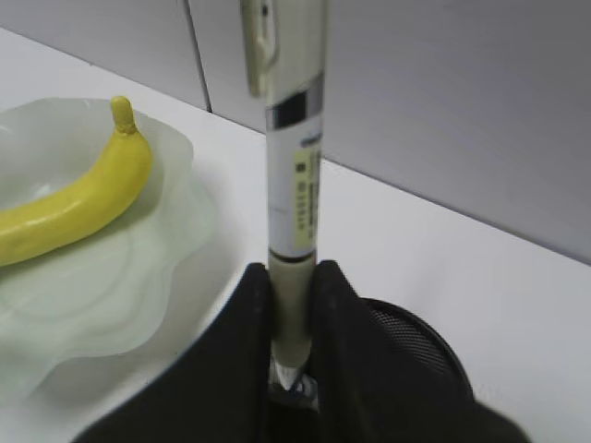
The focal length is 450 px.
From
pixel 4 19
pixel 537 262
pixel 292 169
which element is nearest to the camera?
pixel 292 169

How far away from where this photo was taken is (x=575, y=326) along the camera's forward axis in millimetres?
282

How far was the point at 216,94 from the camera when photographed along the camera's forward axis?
0.380 metres

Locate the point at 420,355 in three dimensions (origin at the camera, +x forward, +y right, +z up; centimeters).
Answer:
(18.8, 5.1, -6.2)

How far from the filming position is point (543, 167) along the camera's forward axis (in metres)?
0.274

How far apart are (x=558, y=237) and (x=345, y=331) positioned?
27.6 cm

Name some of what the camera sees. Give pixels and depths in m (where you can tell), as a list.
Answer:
- black mesh pen holder [420,346]
- pale pen [294,185]: 0.091 m

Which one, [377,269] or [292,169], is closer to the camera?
[292,169]

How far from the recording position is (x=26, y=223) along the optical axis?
0.938 ft

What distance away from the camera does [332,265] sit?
0.117 meters

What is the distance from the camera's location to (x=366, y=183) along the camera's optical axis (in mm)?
350

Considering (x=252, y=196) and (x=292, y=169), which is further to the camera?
(x=252, y=196)

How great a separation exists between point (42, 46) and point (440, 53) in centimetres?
39.6

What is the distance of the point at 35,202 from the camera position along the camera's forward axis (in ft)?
0.969

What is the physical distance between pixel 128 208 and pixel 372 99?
0.190 metres

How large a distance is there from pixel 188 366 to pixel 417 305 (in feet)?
0.784

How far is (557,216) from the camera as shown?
0.294 m

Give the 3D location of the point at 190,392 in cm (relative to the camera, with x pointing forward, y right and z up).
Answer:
(6.7, -1.6, -2.8)
